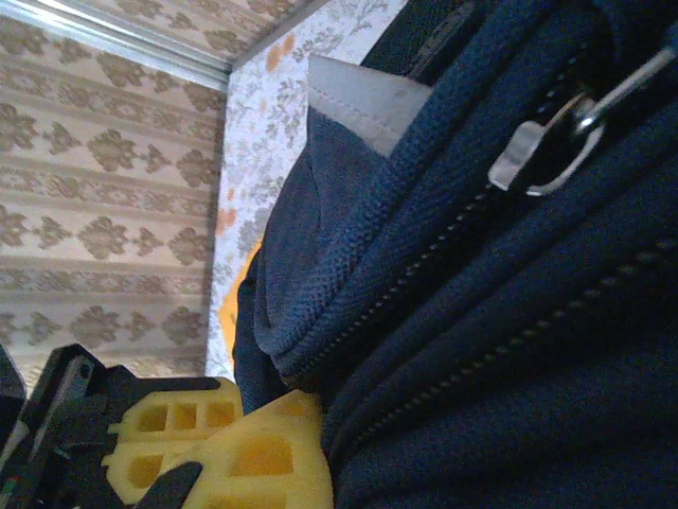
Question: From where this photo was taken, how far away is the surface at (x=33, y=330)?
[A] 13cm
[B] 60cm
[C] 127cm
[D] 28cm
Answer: B

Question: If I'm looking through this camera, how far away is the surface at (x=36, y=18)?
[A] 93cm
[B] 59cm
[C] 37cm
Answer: B

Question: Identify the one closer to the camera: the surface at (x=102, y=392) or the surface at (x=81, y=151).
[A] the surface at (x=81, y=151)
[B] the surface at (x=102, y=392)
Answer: B

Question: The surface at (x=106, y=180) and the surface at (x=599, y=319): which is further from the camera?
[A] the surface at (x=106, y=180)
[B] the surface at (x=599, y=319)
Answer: A

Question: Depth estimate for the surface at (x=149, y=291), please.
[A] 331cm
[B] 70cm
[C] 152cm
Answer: B

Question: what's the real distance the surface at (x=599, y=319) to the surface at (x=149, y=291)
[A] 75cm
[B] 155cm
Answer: A

